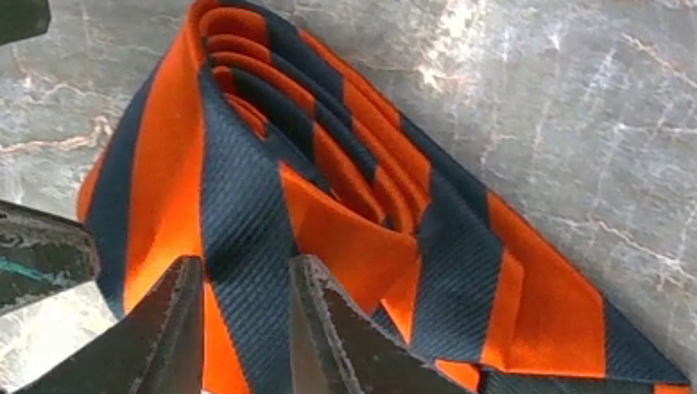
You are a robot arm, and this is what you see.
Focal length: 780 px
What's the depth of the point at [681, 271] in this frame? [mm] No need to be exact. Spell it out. one hundred eighty millimetres
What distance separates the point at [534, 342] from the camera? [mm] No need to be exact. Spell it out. one hundred eighty-two millimetres
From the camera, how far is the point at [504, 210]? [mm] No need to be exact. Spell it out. one hundred ninety millimetres
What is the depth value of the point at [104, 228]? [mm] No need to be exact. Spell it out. one hundred sixty-seven millimetres
